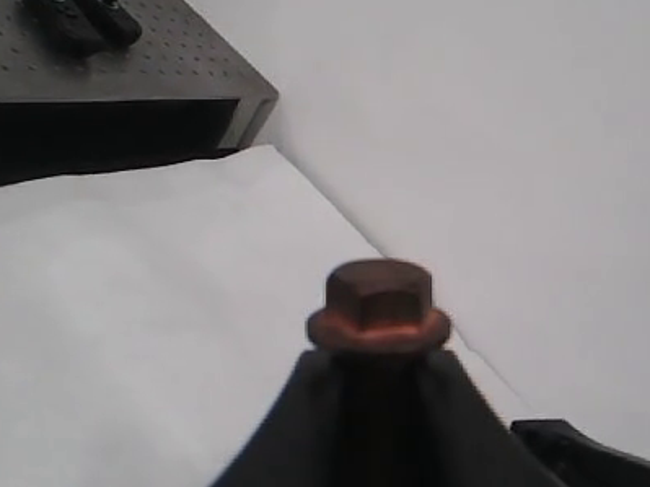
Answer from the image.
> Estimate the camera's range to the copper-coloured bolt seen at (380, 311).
11.1cm from the camera.
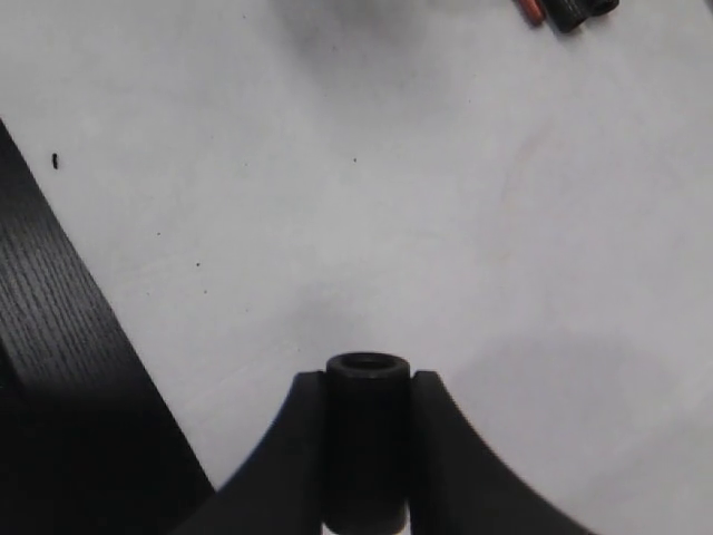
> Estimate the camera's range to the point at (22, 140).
28.0cm from the camera.
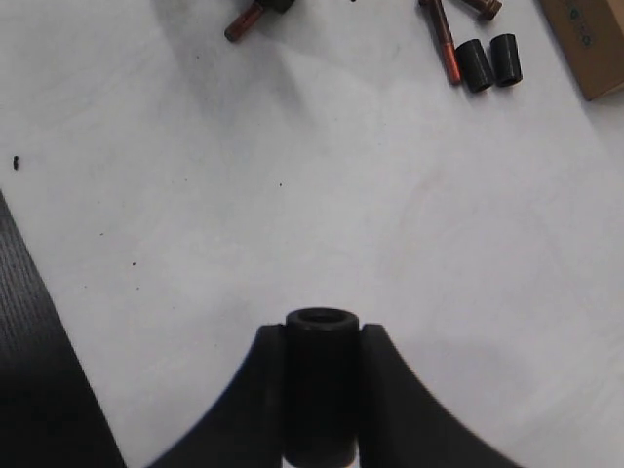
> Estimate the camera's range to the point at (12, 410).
25.5cm from the camera.
